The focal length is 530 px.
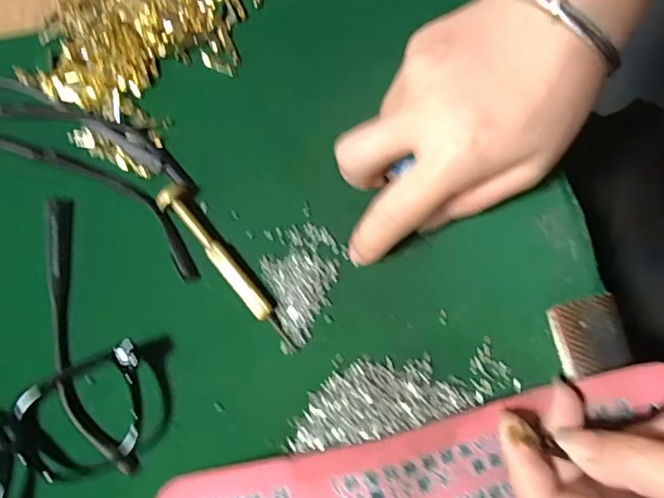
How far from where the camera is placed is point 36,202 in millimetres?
257

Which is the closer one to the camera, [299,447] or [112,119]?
[299,447]

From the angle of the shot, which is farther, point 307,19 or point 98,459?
point 307,19

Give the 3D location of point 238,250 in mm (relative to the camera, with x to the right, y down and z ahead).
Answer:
(-46, 1, 255)

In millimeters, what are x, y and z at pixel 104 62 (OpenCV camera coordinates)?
(-117, -95, 266)

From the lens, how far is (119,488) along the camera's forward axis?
0.746 feet

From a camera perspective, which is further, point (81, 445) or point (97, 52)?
point (97, 52)

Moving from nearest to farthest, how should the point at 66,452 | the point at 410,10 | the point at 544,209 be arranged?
the point at 66,452 → the point at 544,209 → the point at 410,10

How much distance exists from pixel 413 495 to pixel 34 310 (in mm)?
194

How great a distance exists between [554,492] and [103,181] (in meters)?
0.240

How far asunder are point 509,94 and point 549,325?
0.111 m

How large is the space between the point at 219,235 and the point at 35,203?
95mm

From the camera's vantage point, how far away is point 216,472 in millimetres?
226

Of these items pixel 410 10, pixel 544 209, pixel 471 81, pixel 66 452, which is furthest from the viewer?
pixel 410 10

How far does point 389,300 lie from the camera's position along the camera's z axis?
0.252 m

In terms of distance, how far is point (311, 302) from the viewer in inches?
9.81

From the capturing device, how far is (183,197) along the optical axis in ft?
0.815

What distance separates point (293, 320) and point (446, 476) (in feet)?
0.308

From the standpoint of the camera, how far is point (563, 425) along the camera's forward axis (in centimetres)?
22.1

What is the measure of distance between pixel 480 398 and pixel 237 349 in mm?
113

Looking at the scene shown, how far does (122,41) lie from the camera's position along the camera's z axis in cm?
26.9

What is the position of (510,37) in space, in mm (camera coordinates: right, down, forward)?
(67, -80, 201)

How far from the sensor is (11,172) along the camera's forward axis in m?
0.257
